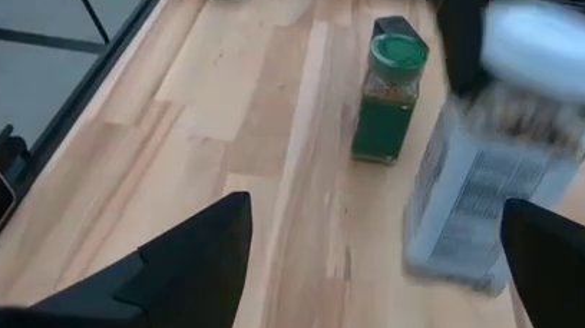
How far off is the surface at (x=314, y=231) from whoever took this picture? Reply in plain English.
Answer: The z-distance from the camera to the surface at (x=314, y=231) is 0.357 m.
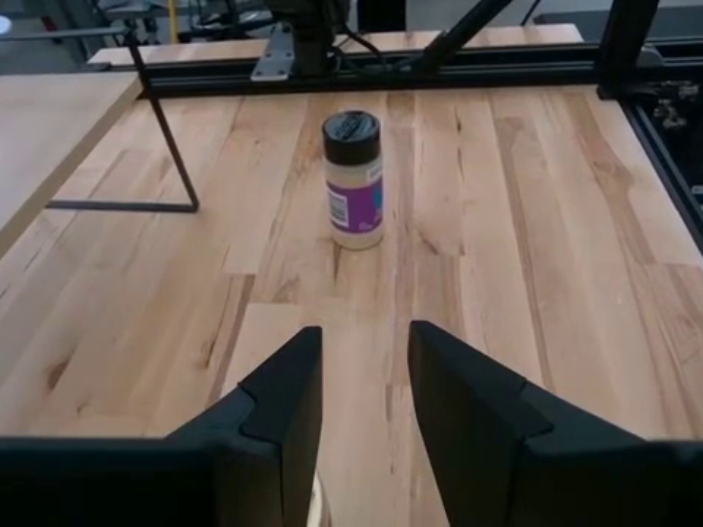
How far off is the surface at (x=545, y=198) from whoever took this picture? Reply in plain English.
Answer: The z-distance from the camera to the surface at (x=545, y=198) is 0.459 m.
